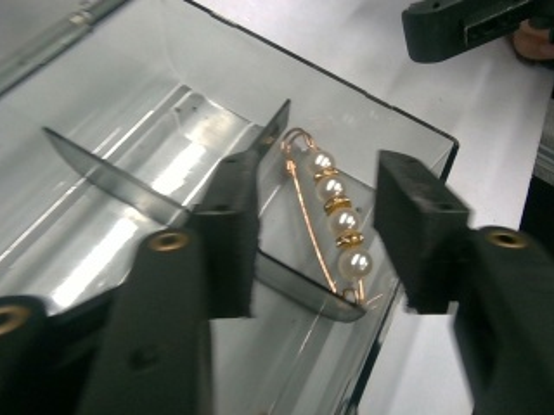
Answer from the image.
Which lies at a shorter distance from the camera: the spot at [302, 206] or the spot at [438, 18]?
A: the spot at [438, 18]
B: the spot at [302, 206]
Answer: A
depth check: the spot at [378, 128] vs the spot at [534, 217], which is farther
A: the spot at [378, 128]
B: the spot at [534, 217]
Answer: B
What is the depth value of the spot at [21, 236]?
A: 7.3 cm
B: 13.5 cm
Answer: B
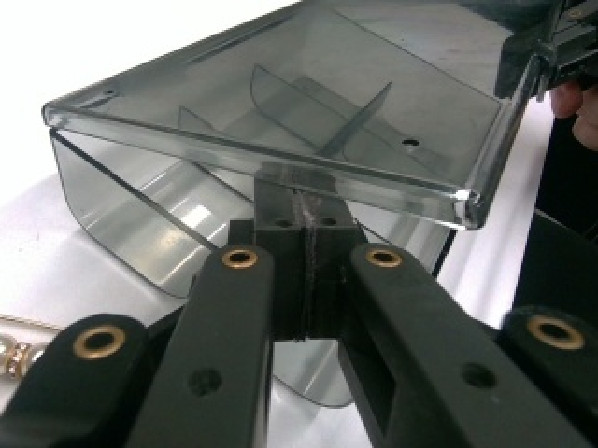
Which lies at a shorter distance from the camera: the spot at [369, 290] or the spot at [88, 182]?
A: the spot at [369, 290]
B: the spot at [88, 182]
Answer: A
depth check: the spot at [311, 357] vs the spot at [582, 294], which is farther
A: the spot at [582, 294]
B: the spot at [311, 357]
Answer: A
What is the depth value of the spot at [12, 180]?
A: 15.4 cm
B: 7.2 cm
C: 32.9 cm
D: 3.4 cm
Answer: A
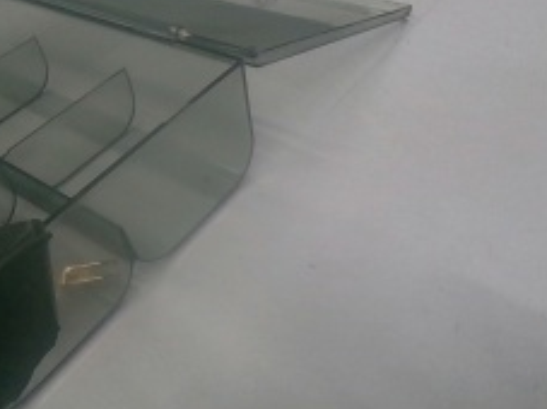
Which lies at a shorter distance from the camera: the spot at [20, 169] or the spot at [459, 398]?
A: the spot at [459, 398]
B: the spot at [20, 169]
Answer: A
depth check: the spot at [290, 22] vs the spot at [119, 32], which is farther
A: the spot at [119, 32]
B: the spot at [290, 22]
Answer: B
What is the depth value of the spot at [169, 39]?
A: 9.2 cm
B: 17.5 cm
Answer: B
